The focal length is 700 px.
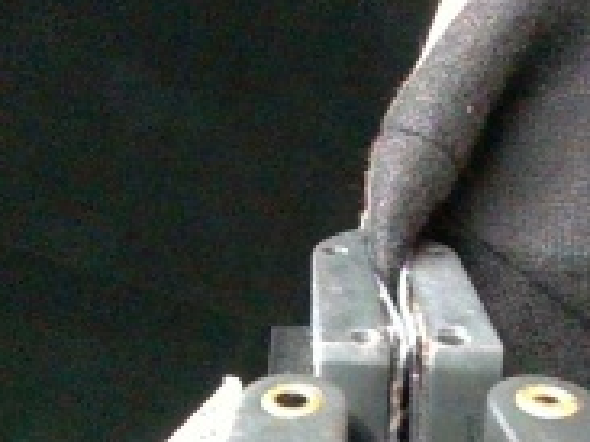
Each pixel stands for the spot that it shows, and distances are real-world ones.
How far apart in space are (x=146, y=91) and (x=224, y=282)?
375 millimetres

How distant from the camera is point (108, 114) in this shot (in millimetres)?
1191

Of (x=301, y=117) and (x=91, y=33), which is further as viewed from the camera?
(x=301, y=117)

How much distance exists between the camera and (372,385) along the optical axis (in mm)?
85

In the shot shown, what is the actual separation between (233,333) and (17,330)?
1.274 ft

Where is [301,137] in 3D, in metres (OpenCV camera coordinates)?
(0.013, -0.160, 1.352)

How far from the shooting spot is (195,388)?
4.405 feet

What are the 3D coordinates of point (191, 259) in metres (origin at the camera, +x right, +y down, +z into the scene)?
(-0.189, 0.072, 1.295)

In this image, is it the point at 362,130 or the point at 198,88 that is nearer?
the point at 198,88

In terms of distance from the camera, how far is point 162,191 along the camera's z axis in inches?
49.25

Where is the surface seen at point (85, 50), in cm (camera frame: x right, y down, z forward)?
(-34.0, -27.8, 116.0)

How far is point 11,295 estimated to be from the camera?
3.854 ft

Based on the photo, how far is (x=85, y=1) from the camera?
1.15 meters

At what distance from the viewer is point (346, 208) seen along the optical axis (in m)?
1.42

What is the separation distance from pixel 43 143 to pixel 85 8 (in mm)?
228

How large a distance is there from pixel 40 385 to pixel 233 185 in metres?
0.49

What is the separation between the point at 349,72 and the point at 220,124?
28.5 centimetres

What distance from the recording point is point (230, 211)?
1.31 m

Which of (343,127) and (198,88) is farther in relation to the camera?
(343,127)

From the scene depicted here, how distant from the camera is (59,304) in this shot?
47.67 inches

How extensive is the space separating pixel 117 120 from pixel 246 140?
0.23 m
